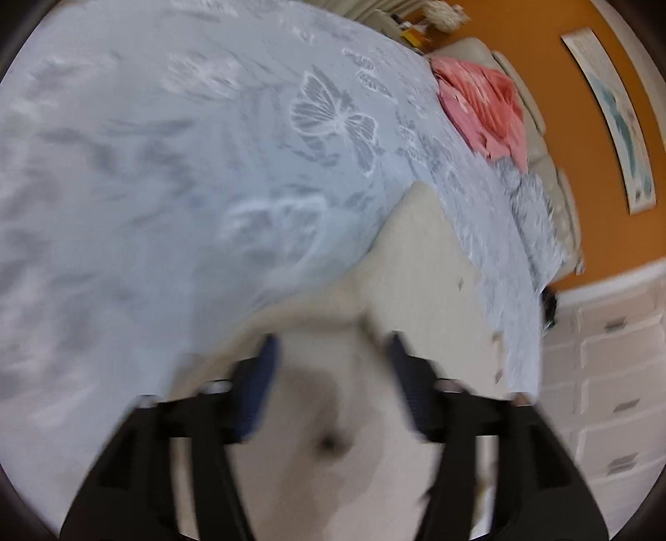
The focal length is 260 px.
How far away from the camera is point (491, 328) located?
15.82 inches

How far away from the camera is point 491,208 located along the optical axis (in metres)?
0.651

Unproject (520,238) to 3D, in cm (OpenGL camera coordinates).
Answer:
(102.6, 17.7, -111.4)

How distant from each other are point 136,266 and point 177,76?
149 millimetres

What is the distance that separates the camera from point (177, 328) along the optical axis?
10.8cm

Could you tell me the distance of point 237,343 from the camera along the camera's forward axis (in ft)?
0.405

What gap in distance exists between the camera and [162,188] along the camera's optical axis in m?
0.115

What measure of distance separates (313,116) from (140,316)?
21.4 centimetres

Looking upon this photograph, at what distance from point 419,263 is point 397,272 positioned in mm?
39

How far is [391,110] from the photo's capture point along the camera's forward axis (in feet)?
1.114

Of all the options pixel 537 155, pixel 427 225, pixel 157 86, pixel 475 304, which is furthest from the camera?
pixel 537 155

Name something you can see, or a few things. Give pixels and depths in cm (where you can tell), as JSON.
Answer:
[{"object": "white dresser", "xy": [612, 375]}, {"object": "pink garment", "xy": [487, 108], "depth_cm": 88.0}, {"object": "orange wall", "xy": [558, 125]}]

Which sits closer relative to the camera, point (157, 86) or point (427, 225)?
point (157, 86)

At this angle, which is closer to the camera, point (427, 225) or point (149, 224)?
point (149, 224)

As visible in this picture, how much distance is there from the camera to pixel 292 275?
0.159 m

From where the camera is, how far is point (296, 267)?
162 mm

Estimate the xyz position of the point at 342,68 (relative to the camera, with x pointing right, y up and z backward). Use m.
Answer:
(0.015, 0.290, -0.284)

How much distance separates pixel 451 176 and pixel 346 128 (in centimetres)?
30.3
